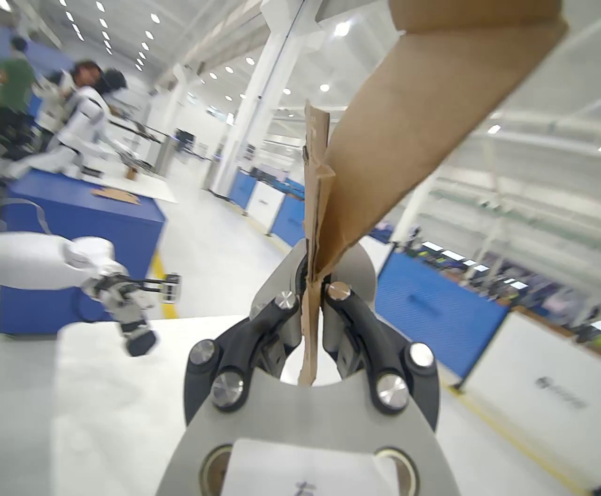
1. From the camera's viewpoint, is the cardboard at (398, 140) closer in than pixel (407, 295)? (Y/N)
Y
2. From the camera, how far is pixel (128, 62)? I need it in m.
roughly 5.352 m
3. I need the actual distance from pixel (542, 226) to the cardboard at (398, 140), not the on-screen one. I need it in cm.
roughly 570.6 cm
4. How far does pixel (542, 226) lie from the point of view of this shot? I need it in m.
roughly 3.971 m
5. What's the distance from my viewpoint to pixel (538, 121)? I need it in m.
roughly 3.304 m
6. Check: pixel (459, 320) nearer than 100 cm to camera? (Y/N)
N
